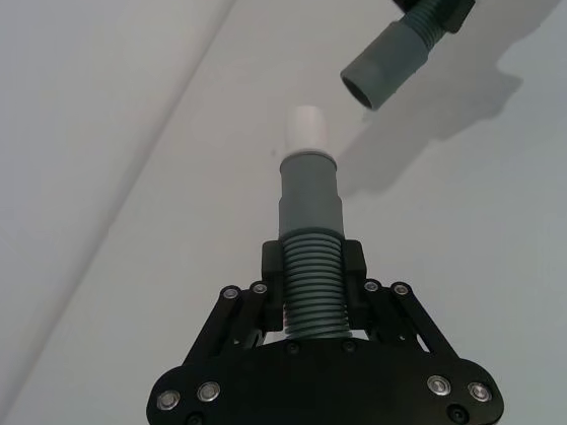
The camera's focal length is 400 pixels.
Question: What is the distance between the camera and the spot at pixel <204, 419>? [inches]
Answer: It's about 3.4 in away.

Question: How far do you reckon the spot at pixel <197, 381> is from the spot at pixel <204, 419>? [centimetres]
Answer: About 1.0 cm.

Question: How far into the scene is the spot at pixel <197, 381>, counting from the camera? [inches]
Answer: The camera is 3.7 in from the spot at pixel <197, 381>.

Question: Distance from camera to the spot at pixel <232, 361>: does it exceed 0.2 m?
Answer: Nope

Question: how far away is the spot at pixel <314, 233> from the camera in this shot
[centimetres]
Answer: 14.6 cm.

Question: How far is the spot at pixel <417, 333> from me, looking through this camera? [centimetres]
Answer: The spot at pixel <417, 333> sits about 11.5 cm away.

